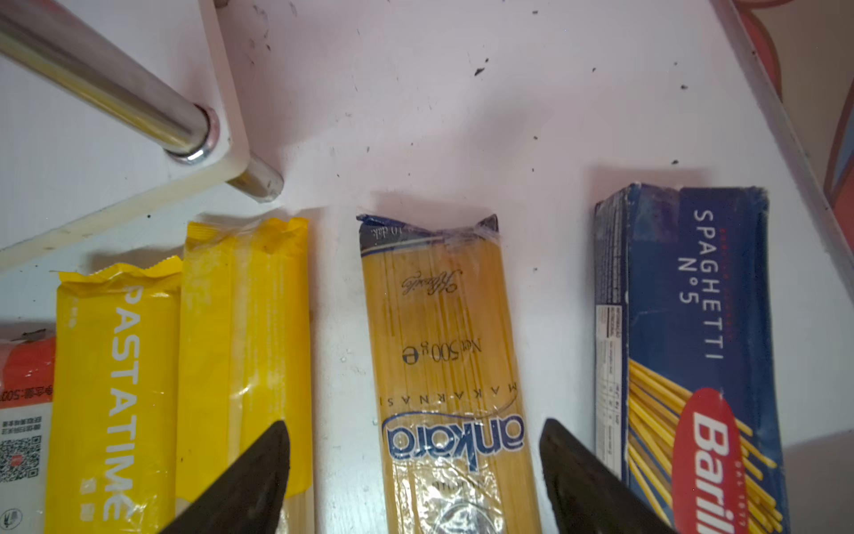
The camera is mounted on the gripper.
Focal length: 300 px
(1) the Barilla spaghetti box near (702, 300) relative to the jaws, all three axes please
Use inches. Answer in a sentence.
Solution: Travel 5.7 inches to the right, 0.3 inches up and 2.3 inches forward.
(2) The Ankara spaghetti bag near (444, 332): left or right of the hand? Tell me briefly.
Solution: Easy: right.
(3) How far away along the pointing direction is the Ankara spaghetti bag from the gripper fingertips (inches)? Tell me briefly.
Solution: Still 3.0 inches.
